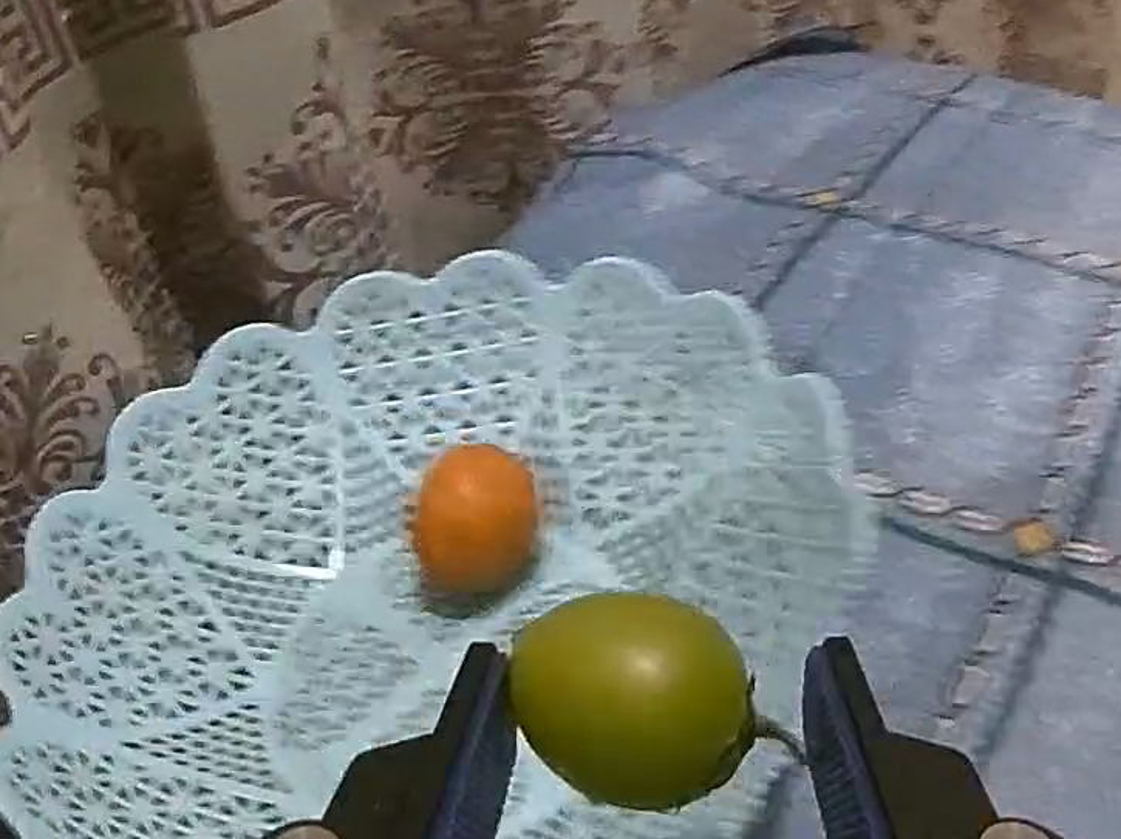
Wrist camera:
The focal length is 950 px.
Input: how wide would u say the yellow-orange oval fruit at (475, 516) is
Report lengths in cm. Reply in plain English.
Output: Probably around 3.4 cm.
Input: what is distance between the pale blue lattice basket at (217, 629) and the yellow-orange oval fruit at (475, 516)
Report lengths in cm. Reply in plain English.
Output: roughly 8.8 cm
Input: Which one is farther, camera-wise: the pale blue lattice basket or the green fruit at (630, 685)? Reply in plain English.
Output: Looks like the pale blue lattice basket.
